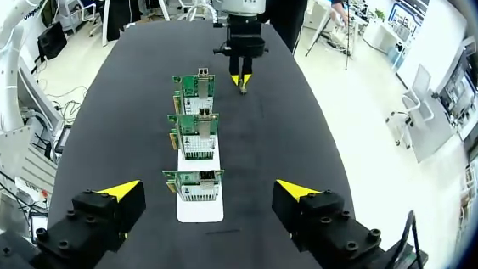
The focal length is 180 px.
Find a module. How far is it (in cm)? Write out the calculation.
Pixel: (194, 94)
Opposite edges: (175, 91), (214, 91)
Span in pixels = 214 - 175 = 39 px
True span ~ 6.4 cm
Depth = focal length * true span / span in pixels = 180 * 6.4 / 39 = 29.5 cm
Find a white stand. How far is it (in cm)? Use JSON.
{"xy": [192, 211], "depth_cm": 28.1}
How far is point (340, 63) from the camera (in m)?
2.04
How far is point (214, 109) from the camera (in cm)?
41.6
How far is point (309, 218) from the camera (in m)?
0.07
